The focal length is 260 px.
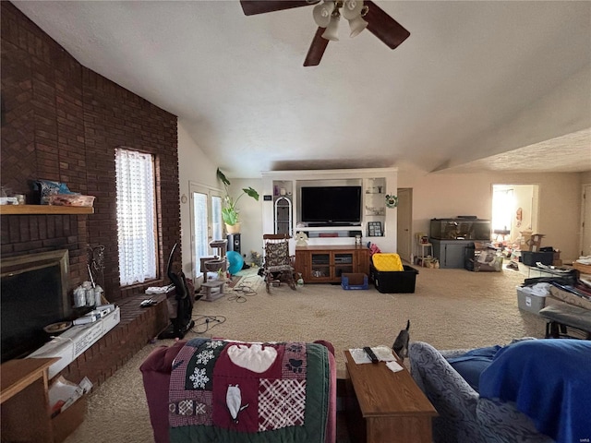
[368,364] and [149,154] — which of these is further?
[149,154]

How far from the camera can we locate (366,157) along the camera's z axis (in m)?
5.14

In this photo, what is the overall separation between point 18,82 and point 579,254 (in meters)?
9.91

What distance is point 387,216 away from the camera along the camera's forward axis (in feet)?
17.7

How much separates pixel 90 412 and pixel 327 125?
410 cm

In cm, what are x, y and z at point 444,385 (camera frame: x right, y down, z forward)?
(80, 88, 138)

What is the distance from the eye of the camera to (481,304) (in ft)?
12.3

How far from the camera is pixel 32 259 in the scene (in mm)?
1948

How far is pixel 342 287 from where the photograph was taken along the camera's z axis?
4648 millimetres

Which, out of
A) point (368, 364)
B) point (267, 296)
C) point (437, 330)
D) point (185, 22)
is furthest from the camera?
point (267, 296)

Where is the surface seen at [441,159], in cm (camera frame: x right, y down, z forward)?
(301, -128, 530)

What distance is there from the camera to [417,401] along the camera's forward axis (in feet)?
3.89

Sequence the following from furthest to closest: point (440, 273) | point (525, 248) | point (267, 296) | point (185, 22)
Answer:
point (525, 248), point (440, 273), point (267, 296), point (185, 22)

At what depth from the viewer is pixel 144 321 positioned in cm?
271

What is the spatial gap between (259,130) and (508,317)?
434cm

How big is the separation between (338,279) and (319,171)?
2201mm

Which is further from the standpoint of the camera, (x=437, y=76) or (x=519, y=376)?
(x=437, y=76)

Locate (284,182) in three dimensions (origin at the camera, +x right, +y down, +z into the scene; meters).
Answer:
(-0.23, -0.85, 5.58)

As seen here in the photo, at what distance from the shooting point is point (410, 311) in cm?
350

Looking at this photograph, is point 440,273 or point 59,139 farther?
point 440,273

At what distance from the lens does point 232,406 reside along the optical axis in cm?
107

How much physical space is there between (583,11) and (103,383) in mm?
5200

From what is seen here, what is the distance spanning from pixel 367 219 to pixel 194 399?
16.0 ft
